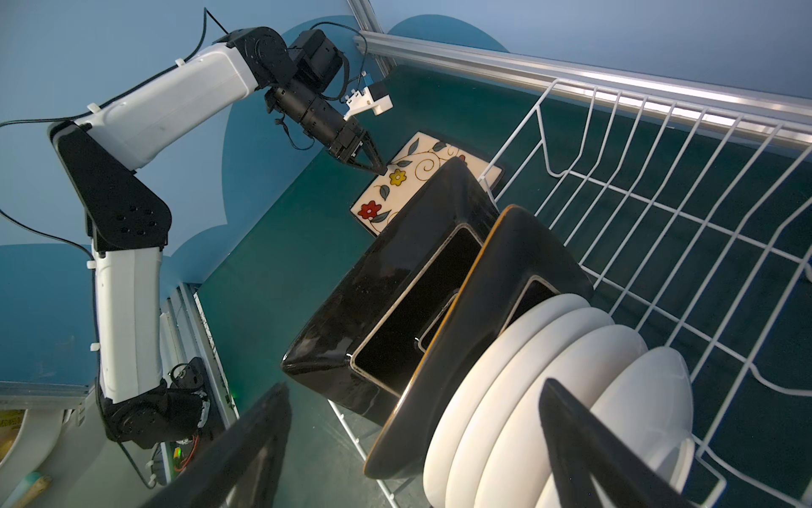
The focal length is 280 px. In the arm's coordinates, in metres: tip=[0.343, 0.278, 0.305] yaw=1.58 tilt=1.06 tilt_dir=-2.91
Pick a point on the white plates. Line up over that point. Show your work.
White plates: pixel (506, 396)
Spot straight below the gripper: (468, 413)
Offset right in the picture ≈ 0.024 m
Offset up in the picture ≈ 0.009 m
Picture right, in the arm's axes = (cos(yaw), sin(yaw)) = (cos(1.58), sin(1.58)) = (-0.009, 1.000)
Picture up, in the arm's axes = (-sin(yaw), cos(yaw)) = (-1.000, -0.009)
Move = offset right · picture right + offset up · picture up = 0.024 · (-0.009, 1.000) + 0.009 · (-1.000, -0.009) = (-0.009, 0.024) m
Goal = tip + move = (0.343, 0.278) + (-0.009, 0.024) = (0.334, 0.302) m
Length of the move = √((-0.009)² + 0.024²) = 0.026 m
Lined up before moving (within 0.02 m)? 0.026 ≥ 0.02, so no
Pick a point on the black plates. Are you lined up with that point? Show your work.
Black plates: pixel (396, 272)
Spot straight below the gripper: (468, 413)
Offset right in the picture ≈ -0.045 m
Offset up in the picture ≈ 0.090 m
Picture right, in the arm's axes = (cos(yaw), sin(yaw)) = (cos(1.58), sin(1.58)) = (-0.009, 1.000)
Picture up, in the arm's axes = (-sin(yaw), cos(yaw)) = (-1.000, -0.009)
Move = offset right · picture right + offset up · picture up = -0.045 · (-0.009, 1.000) + 0.090 · (-1.000, -0.009) = (-0.090, -0.046) m
Goal = tip + move = (0.343, 0.278) + (-0.090, -0.046) = (0.253, 0.232) m
Length of the move = √((-0.090)² + (-0.046)²) = 0.101 m
Lined up (within 0.02 m)? 0.101 ≥ 0.02, so no
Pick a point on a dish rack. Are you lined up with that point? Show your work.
Dish rack: pixel (650, 189)
Spot straight below the gripper: (468, 413)
Offset right in the picture ≈ 0.222 m
Offset up in the picture ≈ 0.232 m
Picture right, in the arm's axes = (cos(yaw), sin(yaw)) = (cos(1.58), sin(1.58)) = (-0.009, 1.000)
Picture up, in the arm's axes = (-sin(yaw), cos(yaw)) = (-1.000, -0.009)
Move = offset right · picture right + offset up · picture up = 0.222 · (-0.009, 1.000) + 0.232 · (-1.000, -0.009) = (-0.234, 0.220) m
Goal = tip + move = (0.343, 0.278) + (-0.234, 0.220) = (0.109, 0.498) m
Length of the move = √((-0.234)² + 0.220²) = 0.321 m
Lined up (within 0.02 m)? 0.321 ≥ 0.02, so no
